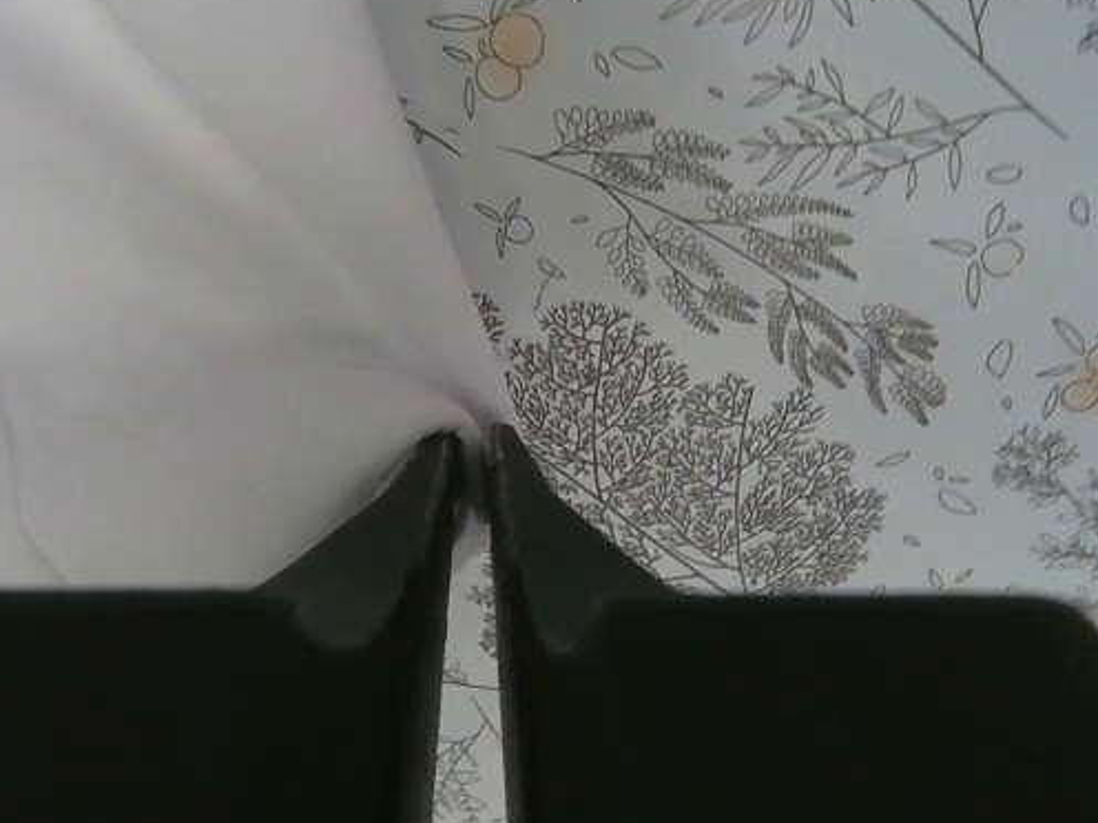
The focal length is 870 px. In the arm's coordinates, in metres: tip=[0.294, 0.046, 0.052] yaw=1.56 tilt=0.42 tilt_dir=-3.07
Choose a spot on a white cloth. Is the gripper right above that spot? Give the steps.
White cloth: pixel (71, 16)
Going straight down, the gripper lands at: (476, 375)
Error right in the image ≈ -0.069 m
Error up in the image ≈ 0.066 m
Image right, in the arm's axes = (cos(yaw), sin(yaw)) = (cos(1.56), sin(1.56)) = (0.011, 1.000)
Image up, in the arm's axes = (-sin(yaw), cos(yaw)) = (-1.000, 0.011)
Move = error right * image right + error up * image up = -0.069 * (0.011, 1.000) + 0.066 * (-1.000, 0.011) = (-0.067, -0.068) m
Goal = tip + move = (0.294, 0.046) + (-0.067, -0.068) = (0.227, -0.022) m
Distance to move = sqrt((-0.067)^2 + (-0.068)^2) = 0.095 m
Lined up (within 0.02 m)? 0.095 >= 0.02, so no
